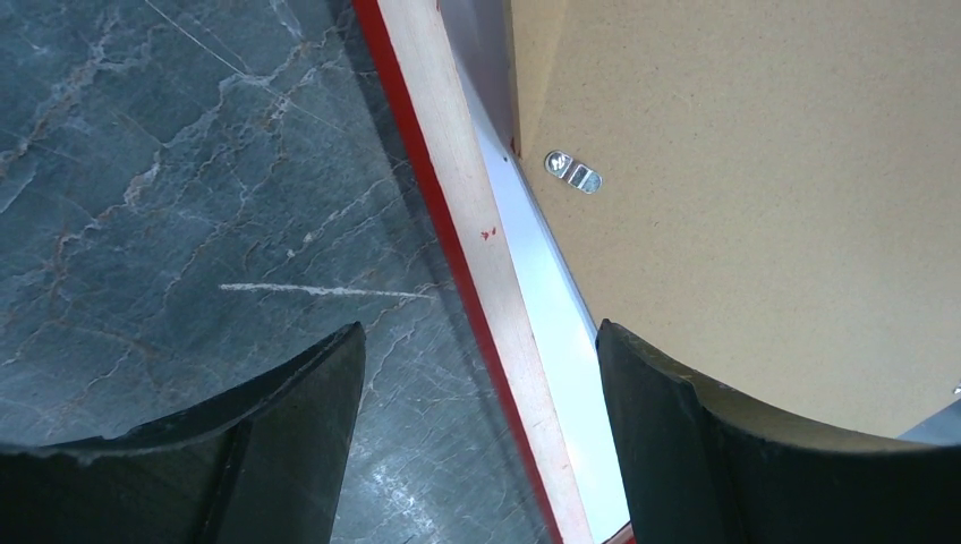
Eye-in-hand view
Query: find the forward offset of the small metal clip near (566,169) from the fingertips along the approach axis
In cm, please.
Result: 6.1 cm
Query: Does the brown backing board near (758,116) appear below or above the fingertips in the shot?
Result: above
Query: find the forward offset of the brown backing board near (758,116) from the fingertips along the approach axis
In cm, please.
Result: 10.5 cm
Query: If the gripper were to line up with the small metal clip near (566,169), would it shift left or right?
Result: right
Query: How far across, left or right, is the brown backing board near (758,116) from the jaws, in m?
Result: 0.119 m to the right
